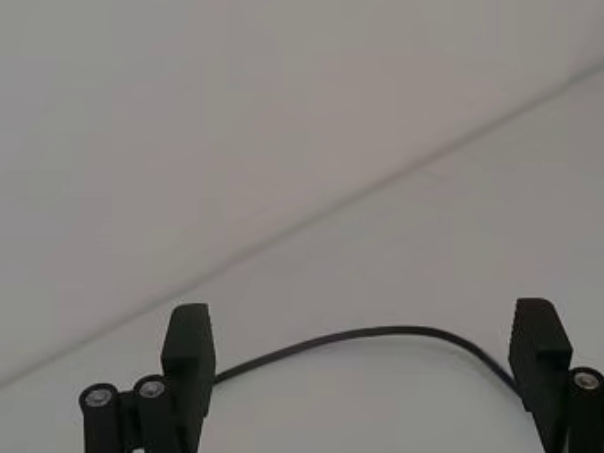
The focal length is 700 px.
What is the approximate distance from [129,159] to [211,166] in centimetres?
5.7

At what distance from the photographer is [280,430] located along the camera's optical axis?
33.5 cm

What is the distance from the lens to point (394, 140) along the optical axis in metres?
0.56

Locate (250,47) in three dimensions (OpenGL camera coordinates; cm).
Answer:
(-3.3, 11.4, -45.7)

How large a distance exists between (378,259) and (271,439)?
0.542 ft

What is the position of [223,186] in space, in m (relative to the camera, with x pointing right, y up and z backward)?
(-0.052, 0.026, -0.476)

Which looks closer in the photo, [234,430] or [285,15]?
[234,430]

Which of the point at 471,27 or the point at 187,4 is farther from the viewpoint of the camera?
the point at 471,27

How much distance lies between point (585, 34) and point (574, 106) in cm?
9.3

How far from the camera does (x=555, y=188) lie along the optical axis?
1.635 ft

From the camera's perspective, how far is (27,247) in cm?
41.1

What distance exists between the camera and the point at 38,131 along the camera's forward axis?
395mm

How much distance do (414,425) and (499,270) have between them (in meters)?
0.14

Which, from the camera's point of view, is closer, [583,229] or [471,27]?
[583,229]

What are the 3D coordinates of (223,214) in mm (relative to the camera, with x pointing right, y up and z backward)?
(-53, 7, -483)

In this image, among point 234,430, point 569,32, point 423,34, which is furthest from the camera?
point 569,32

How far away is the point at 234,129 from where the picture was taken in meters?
0.47

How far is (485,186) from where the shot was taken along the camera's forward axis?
521 mm

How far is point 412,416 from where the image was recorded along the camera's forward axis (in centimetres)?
32.6

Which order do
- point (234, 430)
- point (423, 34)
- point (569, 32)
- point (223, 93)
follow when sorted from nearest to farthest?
point (234, 430) → point (223, 93) → point (423, 34) → point (569, 32)

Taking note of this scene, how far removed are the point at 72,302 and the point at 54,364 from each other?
42 millimetres

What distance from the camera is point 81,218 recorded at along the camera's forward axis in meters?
0.42

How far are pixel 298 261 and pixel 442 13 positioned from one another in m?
0.23
